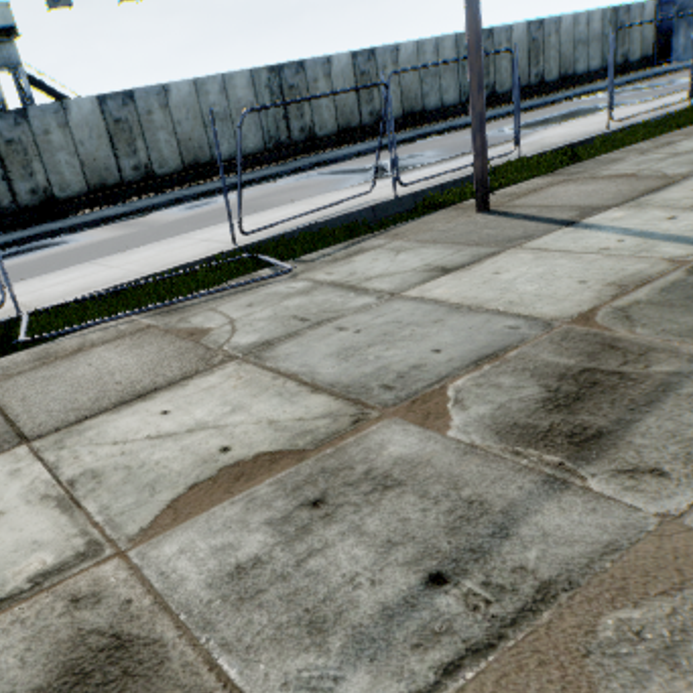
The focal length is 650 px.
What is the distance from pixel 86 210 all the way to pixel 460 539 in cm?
2241

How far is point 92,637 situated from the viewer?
2.76 m

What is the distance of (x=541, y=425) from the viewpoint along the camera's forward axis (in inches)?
159

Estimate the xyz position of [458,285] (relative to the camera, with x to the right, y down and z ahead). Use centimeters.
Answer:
(115, -59, 712)

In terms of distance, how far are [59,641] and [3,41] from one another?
2771cm

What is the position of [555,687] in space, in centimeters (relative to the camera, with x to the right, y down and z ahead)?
(74, 122, 223)

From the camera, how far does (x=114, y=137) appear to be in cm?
2299

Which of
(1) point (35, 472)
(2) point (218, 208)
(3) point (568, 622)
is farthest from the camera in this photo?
(2) point (218, 208)

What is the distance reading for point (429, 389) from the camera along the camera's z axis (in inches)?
188

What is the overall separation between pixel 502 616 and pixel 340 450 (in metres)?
1.72

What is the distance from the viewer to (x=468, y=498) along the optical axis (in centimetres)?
341

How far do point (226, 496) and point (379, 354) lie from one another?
2.22 m

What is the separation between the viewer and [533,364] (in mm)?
4909

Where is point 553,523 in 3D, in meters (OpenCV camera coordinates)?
(0.99, 0.86, 3.12)

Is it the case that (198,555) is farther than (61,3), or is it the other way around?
(61,3)

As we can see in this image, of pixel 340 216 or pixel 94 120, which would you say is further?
pixel 94 120

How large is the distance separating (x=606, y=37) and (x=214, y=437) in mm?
40758

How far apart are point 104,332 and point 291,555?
5390 mm

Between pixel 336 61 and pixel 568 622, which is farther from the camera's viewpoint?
pixel 336 61

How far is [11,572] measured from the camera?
3.33 metres

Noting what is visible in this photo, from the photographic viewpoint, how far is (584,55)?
124 ft

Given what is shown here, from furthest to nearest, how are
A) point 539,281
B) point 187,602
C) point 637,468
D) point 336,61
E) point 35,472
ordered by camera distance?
point 336,61, point 539,281, point 35,472, point 637,468, point 187,602

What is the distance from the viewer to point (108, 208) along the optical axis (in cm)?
2252
